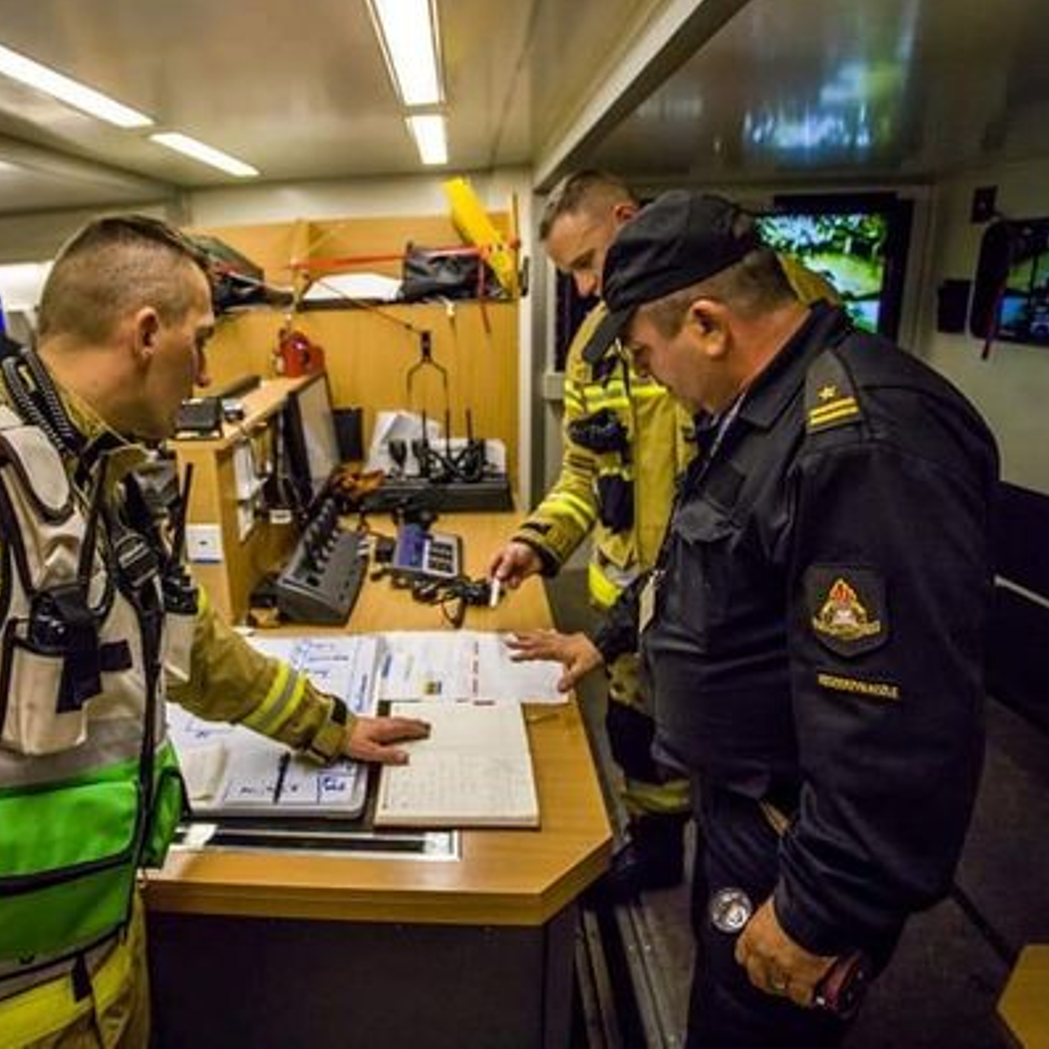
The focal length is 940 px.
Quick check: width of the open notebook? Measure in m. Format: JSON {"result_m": 0.21}
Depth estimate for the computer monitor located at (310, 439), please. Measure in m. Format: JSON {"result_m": 2.47}
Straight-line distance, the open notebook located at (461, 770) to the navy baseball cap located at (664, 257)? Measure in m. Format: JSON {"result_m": 0.72}
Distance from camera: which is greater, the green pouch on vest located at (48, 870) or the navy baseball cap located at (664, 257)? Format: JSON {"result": "navy baseball cap"}
